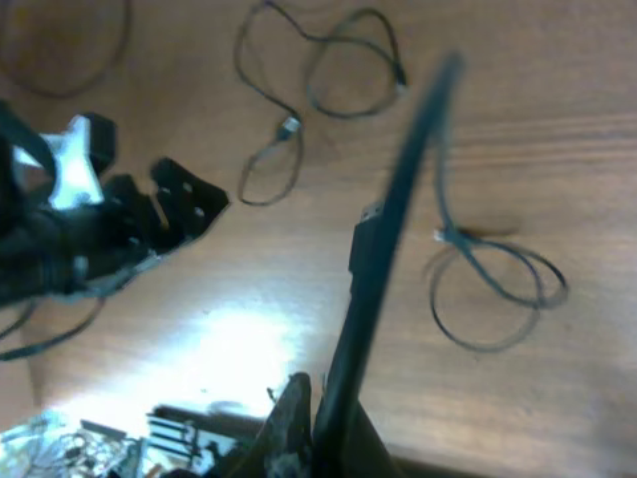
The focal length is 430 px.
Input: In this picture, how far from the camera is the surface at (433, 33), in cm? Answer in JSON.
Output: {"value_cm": 39}
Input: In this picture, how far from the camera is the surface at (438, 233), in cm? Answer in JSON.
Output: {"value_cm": 42}
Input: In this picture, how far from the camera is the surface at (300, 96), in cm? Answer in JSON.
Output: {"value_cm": 47}
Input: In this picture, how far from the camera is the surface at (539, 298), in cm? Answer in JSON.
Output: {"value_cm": 39}
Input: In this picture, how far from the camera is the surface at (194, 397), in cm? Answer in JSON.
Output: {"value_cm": 63}
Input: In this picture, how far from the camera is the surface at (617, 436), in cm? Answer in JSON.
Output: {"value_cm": 37}
